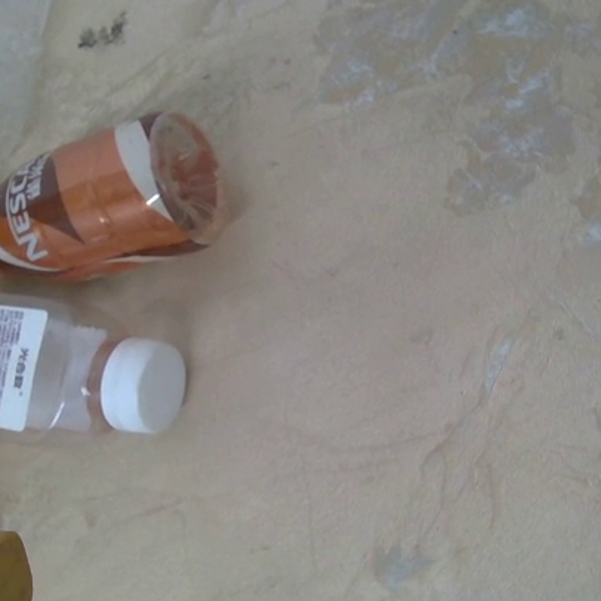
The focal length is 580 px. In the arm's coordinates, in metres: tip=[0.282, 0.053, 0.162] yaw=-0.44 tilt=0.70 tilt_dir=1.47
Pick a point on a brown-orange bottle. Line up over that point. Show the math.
Brown-orange bottle: at (80, 200)
Spot straight below the gripper: (419, 501)
Offset right in the image ≈ -0.121 m
Offset up in the image ≈ 0.116 m
Image right, in the arm's axes = (cos(yaw), sin(yaw)) = (cos(-0.44), sin(-0.44)) = (0.905, -0.426)
Image up, in the arm's axes = (-sin(yaw), cos(yaw)) = (0.426, 0.905)
Move = offset right * image right + offset up * image up = -0.121 * (0.905, -0.426) + 0.116 * (0.426, 0.905) = (-0.060, 0.157) m
Goal = tip + move = (0.282, 0.053) + (-0.060, 0.157) = (0.222, 0.210) m
Length of the move = sqrt((-0.060)^2 + 0.157^2) = 0.168 m
Already lined up (within 0.02 m)? 0.168 >= 0.02, so no
